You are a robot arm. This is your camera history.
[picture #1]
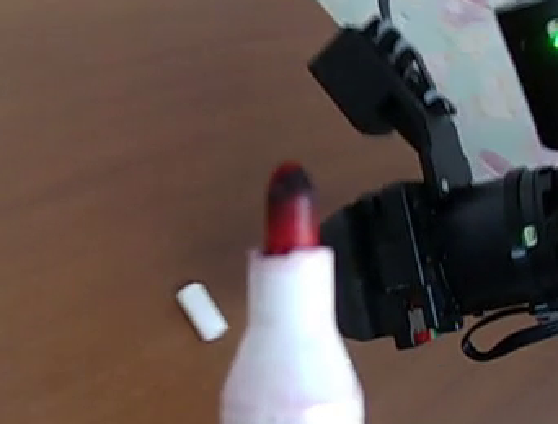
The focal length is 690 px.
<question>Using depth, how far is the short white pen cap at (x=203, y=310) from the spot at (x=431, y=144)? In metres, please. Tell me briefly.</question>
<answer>About 0.163 m.</answer>
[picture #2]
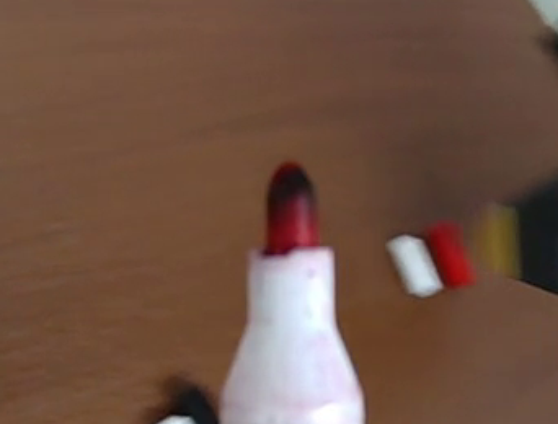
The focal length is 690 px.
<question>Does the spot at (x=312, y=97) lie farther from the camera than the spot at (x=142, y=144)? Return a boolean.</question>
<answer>True</answer>
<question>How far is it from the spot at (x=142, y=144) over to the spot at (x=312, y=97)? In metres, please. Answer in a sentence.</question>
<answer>They're about 0.121 m apart.</answer>
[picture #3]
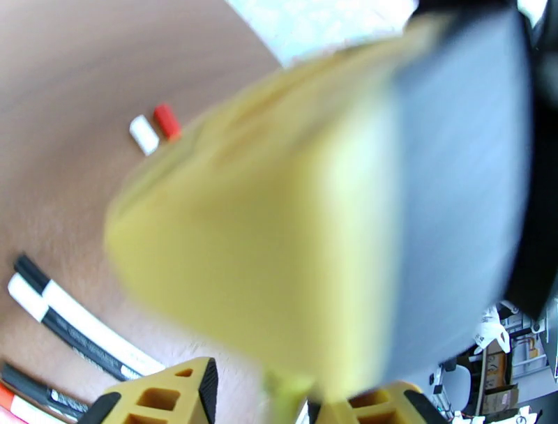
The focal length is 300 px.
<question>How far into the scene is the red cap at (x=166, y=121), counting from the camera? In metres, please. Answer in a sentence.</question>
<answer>Its depth is about 0.263 m.</answer>
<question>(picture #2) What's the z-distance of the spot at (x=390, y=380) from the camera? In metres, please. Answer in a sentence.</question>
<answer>I'd estimate 0.346 m.</answer>
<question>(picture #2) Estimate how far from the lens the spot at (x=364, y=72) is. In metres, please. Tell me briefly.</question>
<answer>Roughly 0.455 m.</answer>
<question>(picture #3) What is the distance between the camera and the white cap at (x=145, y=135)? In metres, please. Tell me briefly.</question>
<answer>0.243 m.</answer>
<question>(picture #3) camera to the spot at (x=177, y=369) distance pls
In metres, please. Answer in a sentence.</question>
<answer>It's roughly 0.077 m from the lens.</answer>
